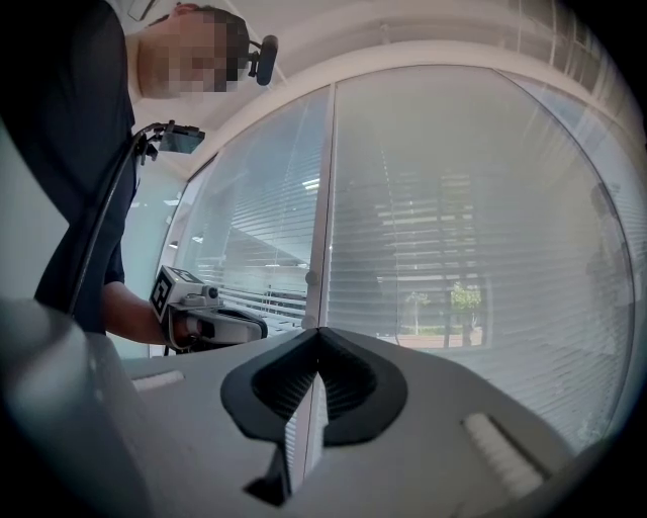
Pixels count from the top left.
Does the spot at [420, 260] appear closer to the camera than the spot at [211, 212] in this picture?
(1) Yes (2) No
(1) Yes
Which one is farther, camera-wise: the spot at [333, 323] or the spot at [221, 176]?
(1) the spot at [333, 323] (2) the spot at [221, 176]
(2) the spot at [221, 176]
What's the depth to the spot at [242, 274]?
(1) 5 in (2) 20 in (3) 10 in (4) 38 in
(2) 20 in
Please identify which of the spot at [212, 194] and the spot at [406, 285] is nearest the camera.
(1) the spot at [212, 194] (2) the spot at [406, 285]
(2) the spot at [406, 285]
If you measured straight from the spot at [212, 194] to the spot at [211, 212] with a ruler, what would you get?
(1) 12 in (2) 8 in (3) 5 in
(2) 8 in
